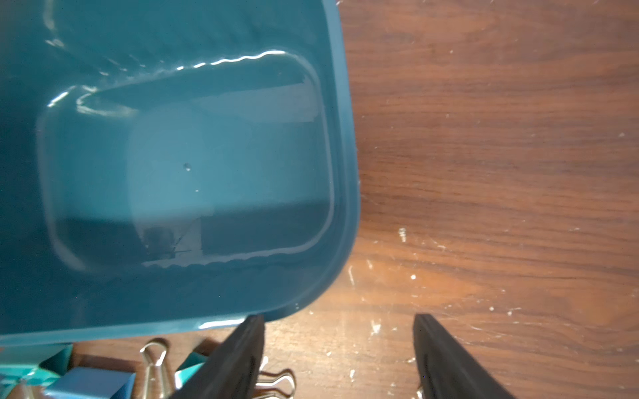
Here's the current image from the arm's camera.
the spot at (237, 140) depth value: 167 mm
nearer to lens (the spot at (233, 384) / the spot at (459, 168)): The spot at (233, 384)
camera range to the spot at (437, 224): 160 mm
